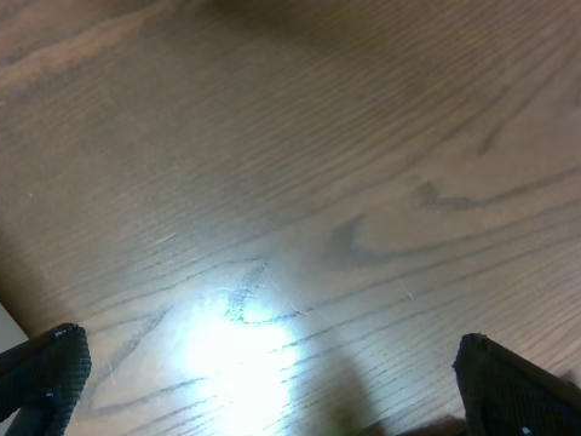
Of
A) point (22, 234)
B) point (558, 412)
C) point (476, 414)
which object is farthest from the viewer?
point (22, 234)

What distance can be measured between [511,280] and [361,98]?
18.5 centimetres

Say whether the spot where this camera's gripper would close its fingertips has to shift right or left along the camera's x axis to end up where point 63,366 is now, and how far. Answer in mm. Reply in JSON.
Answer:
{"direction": "left", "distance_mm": 45}

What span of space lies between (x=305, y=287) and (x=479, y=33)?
8.66 inches

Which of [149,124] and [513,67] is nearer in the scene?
[149,124]

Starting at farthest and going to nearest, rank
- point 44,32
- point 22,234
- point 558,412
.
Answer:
point 22,234 → point 44,32 → point 558,412

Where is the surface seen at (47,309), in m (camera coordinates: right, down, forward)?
(-0.181, 0.068, 0.281)

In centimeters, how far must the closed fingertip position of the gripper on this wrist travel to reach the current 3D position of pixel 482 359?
4.8

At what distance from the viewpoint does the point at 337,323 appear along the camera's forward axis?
0.308m

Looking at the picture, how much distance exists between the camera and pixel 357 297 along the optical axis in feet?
1.003

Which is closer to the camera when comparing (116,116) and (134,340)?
(116,116)

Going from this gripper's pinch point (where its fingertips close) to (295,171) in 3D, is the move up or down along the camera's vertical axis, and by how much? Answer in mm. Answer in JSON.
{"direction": "up", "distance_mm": 68}

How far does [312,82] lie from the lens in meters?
0.274

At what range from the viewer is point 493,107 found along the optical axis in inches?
11.44

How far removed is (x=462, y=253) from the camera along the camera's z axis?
308mm

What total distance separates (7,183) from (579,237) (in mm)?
428

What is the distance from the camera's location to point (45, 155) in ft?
0.862

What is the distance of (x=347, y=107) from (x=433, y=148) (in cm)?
7.0

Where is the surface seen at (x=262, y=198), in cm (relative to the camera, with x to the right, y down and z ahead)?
(-2.1, -1.4, 28.5)

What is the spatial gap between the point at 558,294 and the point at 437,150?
0.157 m

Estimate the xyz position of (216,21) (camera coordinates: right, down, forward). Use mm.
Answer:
(-50, -132, 260)

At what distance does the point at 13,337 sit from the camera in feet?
0.898

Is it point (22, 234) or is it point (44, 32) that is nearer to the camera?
point (44, 32)

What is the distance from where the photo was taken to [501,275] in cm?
31.5

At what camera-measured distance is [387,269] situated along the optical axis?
30.4 centimetres

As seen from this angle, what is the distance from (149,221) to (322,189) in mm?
127

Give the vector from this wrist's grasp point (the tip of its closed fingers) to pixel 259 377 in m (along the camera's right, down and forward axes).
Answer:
(-0.019, 0.091, 0.214)
